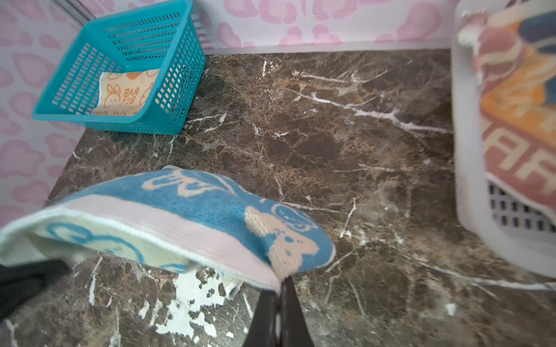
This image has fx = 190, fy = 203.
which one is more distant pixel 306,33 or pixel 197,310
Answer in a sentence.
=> In this photo, of pixel 306,33 and pixel 197,310, the more distant one is pixel 306,33.
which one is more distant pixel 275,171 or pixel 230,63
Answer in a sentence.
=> In this photo, of pixel 275,171 and pixel 230,63, the more distant one is pixel 230,63.
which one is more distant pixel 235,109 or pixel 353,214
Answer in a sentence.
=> In this photo, of pixel 235,109 and pixel 353,214, the more distant one is pixel 235,109.
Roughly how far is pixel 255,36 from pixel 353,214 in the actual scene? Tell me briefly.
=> The distance of pixel 255,36 from pixel 353,214 is about 40.5 centimetres.
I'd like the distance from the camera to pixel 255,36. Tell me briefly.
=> The depth of pixel 255,36 is 43.0 centimetres.
